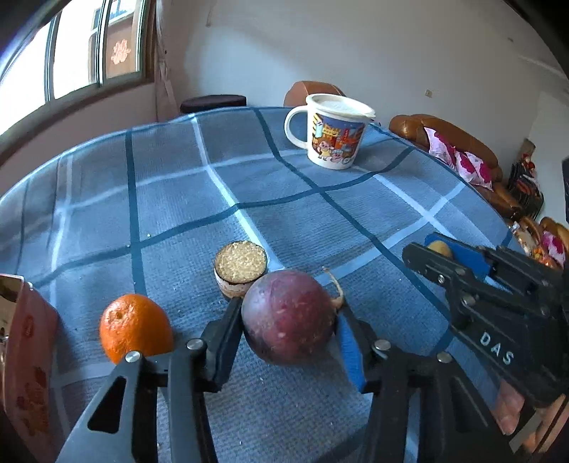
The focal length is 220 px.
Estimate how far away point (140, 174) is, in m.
0.225
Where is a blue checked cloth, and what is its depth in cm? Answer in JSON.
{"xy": [137, 209], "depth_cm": 19.3}
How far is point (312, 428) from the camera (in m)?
0.089
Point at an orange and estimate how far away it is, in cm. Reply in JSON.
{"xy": [133, 322], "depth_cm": 8.7}
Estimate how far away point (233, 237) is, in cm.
18.1
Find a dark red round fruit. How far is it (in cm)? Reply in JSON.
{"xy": [287, 312], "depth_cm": 9.1}
